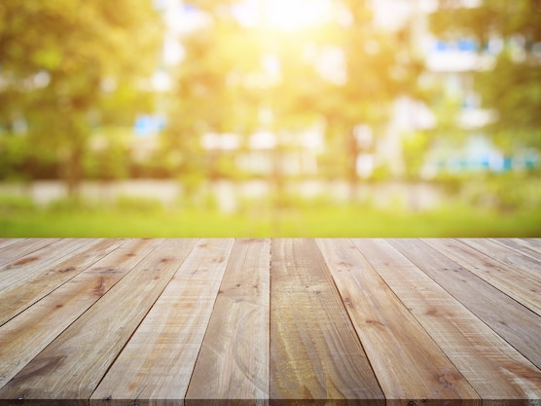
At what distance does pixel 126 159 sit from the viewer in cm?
679

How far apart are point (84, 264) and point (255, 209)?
4.68 m

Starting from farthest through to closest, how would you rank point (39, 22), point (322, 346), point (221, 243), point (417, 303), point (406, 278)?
point (39, 22)
point (221, 243)
point (406, 278)
point (417, 303)
point (322, 346)

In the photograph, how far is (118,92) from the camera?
20.7 feet

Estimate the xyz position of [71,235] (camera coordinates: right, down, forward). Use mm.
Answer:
(-2196, 354, 5883)

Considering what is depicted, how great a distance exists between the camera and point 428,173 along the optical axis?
7145mm

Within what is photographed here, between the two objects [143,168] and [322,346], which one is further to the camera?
[143,168]

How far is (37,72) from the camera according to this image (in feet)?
19.3

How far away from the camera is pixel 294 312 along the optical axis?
3.91 feet

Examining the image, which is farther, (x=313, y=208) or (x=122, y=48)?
(x=313, y=208)

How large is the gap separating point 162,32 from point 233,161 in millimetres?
1747

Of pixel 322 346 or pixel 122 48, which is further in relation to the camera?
pixel 122 48

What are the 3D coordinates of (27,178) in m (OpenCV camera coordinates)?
(-2.99, -0.30, 6.58)

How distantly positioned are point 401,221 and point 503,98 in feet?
6.19

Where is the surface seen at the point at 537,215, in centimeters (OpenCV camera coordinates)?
(307, 15, 610)

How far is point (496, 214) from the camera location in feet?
20.6

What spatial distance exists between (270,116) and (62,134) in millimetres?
2390

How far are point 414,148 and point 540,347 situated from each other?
21.2 ft

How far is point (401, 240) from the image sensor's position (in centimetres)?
211

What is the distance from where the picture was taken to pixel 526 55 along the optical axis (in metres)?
5.13

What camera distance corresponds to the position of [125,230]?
6.14 meters

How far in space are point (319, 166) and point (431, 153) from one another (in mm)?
1878

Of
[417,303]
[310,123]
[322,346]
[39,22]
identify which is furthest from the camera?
[310,123]
